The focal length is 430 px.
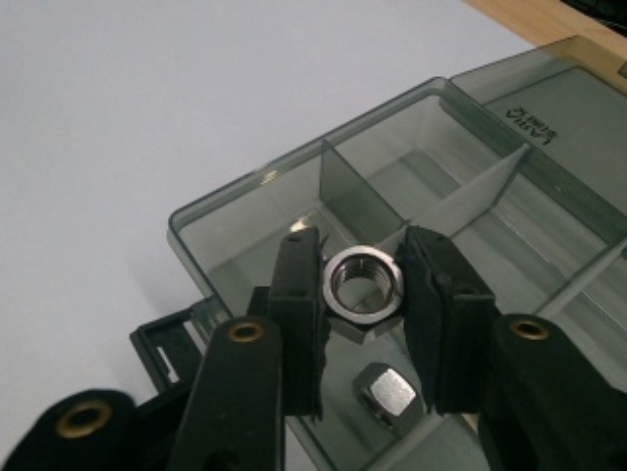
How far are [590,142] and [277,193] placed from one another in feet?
0.551

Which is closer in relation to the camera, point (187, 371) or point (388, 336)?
point (187, 371)

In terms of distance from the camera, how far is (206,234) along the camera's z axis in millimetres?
154

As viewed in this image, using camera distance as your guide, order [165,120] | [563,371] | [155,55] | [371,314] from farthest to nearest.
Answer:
[155,55], [165,120], [371,314], [563,371]

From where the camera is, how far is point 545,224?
0.181 m

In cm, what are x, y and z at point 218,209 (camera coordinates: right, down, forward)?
(-3.3, -0.9, 15.0)

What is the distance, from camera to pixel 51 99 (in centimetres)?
22.6

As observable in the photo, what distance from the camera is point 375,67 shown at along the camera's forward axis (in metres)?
0.248

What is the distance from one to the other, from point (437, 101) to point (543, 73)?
0.310 ft

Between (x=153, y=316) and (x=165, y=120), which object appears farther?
(x=165, y=120)

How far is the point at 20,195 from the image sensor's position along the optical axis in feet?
0.637

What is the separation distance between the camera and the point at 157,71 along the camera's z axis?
0.240m

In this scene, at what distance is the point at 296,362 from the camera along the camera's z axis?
0.074 metres

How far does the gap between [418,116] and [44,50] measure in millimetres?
215

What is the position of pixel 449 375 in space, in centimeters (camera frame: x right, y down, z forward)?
(2.4, 2.5, 7.4)

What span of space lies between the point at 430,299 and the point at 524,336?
18mm

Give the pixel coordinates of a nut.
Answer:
(361, 283)

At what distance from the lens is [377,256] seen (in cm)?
9.7

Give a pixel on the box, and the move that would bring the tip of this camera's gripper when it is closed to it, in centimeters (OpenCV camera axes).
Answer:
[236, 210], offset (-4.0, -1.5, 4.4)
